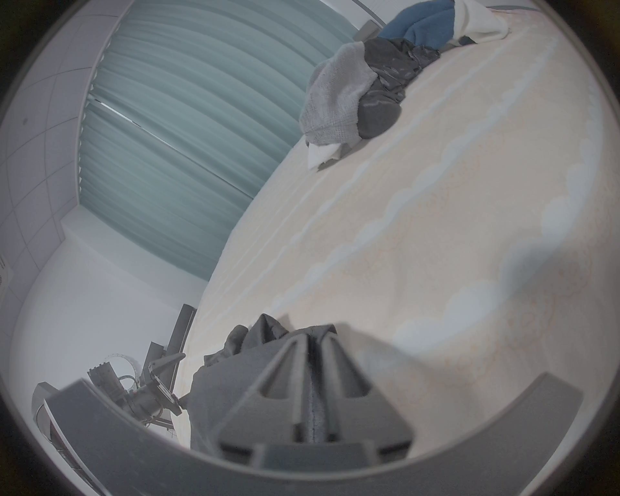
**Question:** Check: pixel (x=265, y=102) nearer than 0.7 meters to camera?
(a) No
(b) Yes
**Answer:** a

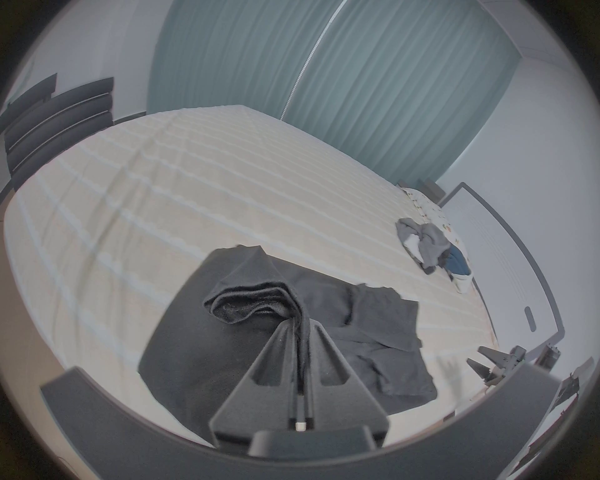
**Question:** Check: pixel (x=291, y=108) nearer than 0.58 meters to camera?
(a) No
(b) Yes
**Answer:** a

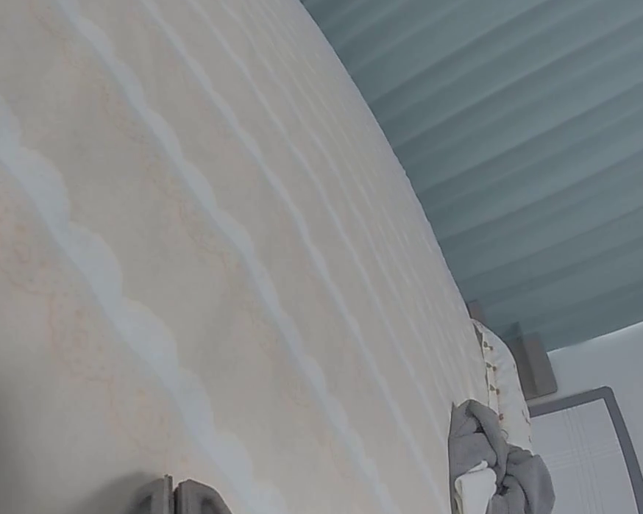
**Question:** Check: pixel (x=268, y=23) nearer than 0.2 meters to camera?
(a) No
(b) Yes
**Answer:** a

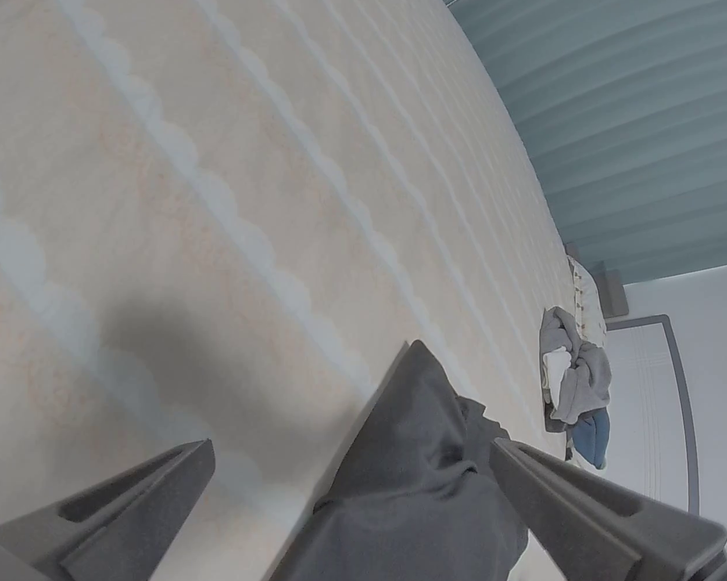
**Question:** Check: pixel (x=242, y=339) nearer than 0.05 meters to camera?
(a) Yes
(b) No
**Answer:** b

